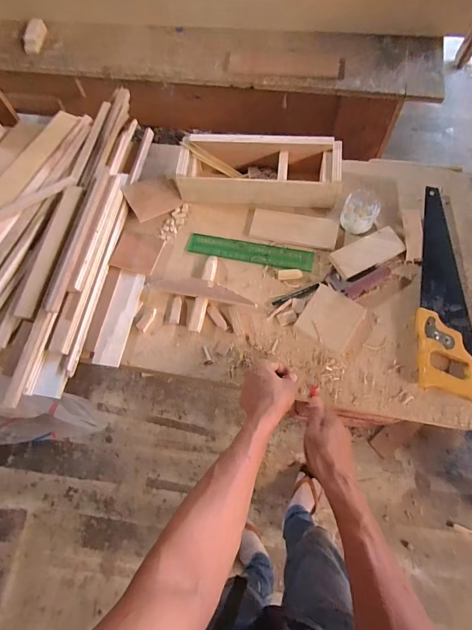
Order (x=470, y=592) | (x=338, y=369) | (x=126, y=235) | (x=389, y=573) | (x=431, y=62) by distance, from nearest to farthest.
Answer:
(x=389, y=573) < (x=338, y=369) < (x=126, y=235) < (x=431, y=62) < (x=470, y=592)

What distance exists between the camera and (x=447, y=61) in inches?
73.70

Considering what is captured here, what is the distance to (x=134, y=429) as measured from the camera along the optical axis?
50.93 inches

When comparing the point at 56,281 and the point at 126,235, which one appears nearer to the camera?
the point at 56,281

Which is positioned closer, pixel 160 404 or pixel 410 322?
pixel 410 322

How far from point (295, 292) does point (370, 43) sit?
0.769m

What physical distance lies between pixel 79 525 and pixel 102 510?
3.39 inches

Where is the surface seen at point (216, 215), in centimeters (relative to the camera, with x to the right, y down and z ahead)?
(-4.2, -21.0, 71.1)

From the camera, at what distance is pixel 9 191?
681 millimetres

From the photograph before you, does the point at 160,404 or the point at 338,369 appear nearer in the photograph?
the point at 338,369

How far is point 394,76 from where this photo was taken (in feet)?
2.793

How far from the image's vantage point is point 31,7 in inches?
41.42

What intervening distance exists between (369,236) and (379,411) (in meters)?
0.329

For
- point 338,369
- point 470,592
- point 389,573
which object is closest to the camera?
point 389,573

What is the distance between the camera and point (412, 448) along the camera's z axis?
1.248m

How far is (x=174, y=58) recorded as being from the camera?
2.992 ft

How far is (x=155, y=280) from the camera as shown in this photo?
65.5cm

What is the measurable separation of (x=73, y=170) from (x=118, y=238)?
0.201 metres

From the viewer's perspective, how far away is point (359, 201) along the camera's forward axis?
0.678 meters

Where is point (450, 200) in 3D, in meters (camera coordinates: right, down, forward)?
(0.440, -0.235, 0.693)

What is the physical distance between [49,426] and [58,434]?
46 millimetres

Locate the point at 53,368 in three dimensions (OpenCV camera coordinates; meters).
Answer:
(-0.314, 0.093, 0.581)

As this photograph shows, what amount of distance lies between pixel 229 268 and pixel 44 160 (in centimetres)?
46.0
